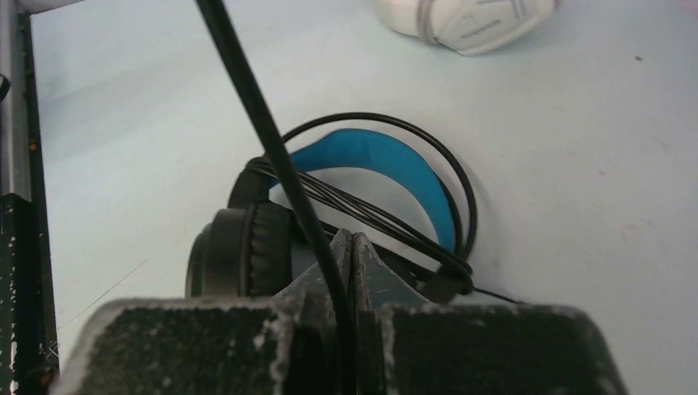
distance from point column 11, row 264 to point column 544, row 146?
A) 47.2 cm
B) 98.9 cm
A
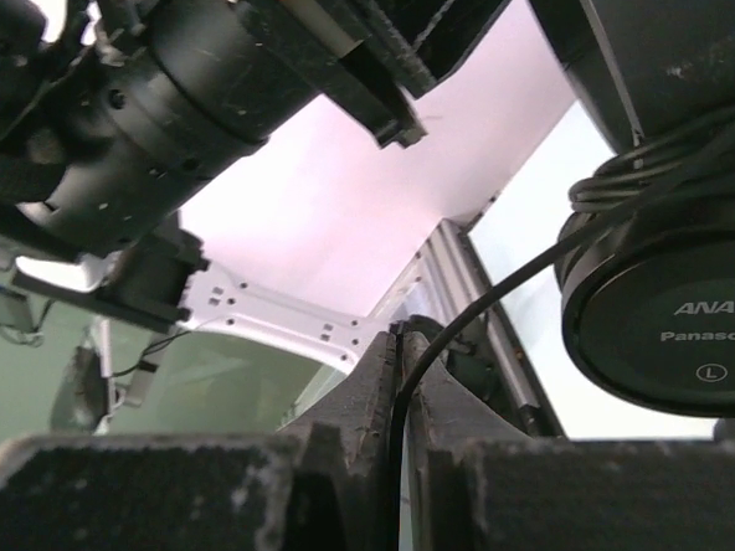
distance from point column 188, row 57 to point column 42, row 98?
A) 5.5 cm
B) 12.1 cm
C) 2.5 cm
A
